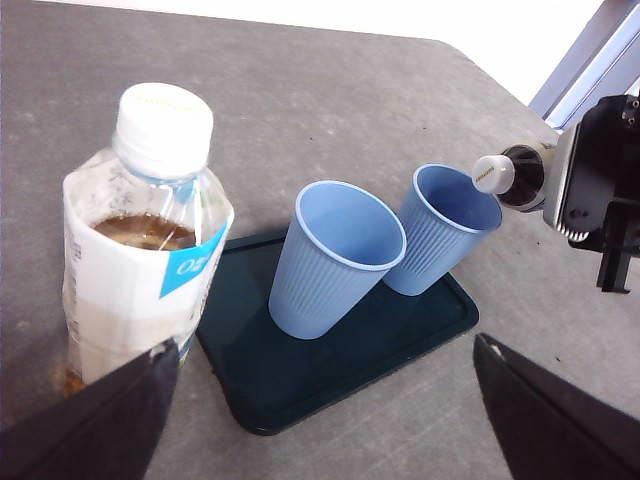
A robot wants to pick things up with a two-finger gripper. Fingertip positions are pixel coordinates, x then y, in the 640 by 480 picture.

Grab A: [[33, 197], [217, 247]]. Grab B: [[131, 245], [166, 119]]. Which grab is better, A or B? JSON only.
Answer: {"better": "B", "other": "slips"}

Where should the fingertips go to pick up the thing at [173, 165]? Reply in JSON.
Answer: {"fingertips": [[61, 144], [245, 207]]}

